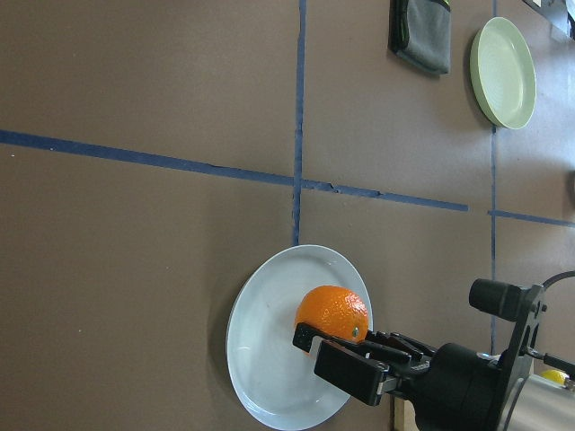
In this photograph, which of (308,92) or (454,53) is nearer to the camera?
(308,92)

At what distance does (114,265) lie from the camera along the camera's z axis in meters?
0.35

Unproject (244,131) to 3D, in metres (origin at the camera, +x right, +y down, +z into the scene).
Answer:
(-0.043, -0.087, 0.425)

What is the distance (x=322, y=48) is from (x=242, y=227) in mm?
234

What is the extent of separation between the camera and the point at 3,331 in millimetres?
304

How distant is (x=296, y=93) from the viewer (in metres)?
0.46

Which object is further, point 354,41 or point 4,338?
point 354,41

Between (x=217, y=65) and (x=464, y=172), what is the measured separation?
41.8 centimetres

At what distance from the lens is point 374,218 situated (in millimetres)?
526

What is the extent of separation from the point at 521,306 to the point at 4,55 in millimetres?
417

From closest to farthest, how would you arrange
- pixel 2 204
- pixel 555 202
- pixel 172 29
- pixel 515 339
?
pixel 515 339
pixel 2 204
pixel 172 29
pixel 555 202

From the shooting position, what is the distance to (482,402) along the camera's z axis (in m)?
0.29

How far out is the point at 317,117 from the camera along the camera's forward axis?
0.48 m

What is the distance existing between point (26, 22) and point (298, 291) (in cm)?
34.0

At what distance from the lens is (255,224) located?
428 mm

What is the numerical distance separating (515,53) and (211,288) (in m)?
0.68

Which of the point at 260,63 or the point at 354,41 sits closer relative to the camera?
the point at 260,63

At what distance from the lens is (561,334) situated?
2.625 feet

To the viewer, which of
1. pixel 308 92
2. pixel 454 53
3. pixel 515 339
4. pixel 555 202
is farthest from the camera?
pixel 555 202

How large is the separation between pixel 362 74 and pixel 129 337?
1.309 feet

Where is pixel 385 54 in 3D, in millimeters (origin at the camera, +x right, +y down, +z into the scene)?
(129, -215, 548)

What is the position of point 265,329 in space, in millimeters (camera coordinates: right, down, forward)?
(-22, 115, 425)

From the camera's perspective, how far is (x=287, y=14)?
1.508 feet
